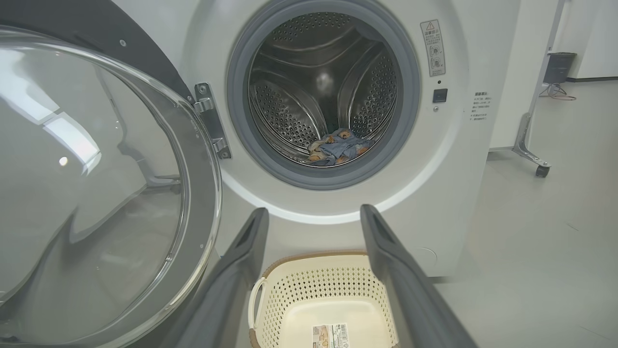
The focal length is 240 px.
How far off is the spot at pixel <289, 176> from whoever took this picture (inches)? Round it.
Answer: 19in.
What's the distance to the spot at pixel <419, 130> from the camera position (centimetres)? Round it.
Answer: 41cm.
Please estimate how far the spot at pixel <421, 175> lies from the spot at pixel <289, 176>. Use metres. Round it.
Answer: 0.26m.
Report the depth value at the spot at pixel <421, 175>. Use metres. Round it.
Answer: 0.45m.
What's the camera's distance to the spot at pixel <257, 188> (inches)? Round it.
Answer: 20in.
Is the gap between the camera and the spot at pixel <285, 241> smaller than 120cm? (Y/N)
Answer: Y.
